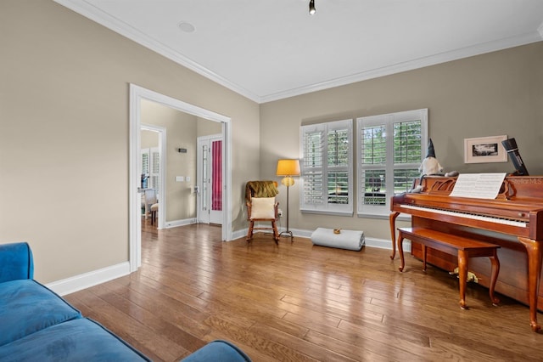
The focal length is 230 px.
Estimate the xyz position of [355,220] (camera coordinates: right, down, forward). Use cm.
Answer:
(142, 66, 391)

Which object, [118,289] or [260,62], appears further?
[260,62]

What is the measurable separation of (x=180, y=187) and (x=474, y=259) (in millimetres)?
5504

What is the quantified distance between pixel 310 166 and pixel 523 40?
3.14 meters

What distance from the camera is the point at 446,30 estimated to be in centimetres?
273

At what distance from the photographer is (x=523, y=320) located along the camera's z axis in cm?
177

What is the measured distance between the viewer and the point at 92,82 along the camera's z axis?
241 cm

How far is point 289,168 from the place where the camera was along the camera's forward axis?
4125 millimetres

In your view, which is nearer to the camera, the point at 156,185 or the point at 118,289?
the point at 118,289

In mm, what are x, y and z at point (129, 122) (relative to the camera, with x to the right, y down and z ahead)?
(-1658, -678, 2713)

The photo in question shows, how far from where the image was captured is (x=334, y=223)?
4125 millimetres

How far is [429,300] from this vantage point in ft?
6.78

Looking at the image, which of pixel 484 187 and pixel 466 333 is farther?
pixel 484 187

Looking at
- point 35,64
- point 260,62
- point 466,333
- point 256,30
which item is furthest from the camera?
point 260,62

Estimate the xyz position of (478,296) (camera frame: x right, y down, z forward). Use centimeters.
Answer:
(190, 106, 213)

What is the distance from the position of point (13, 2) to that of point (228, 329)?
10.4 ft

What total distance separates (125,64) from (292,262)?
3.14 m

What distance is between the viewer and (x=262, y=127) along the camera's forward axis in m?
4.95

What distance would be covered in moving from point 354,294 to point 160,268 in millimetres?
2248

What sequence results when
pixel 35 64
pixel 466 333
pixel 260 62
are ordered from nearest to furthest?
pixel 466 333
pixel 35 64
pixel 260 62

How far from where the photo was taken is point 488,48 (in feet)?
9.84

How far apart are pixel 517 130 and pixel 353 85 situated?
221cm

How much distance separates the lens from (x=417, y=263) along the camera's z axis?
2.98m
